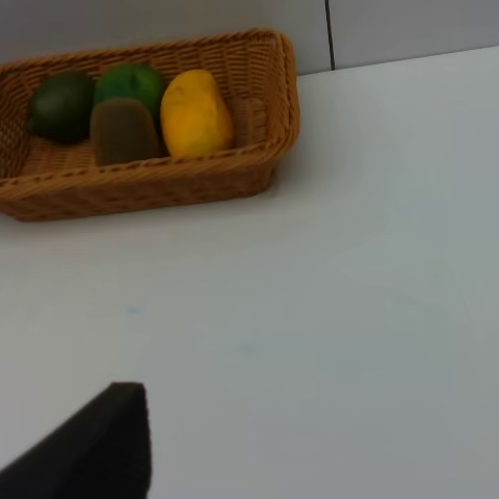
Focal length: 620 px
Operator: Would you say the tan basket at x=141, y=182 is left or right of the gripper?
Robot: Left
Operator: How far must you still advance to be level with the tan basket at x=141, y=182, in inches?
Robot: 14.0 in
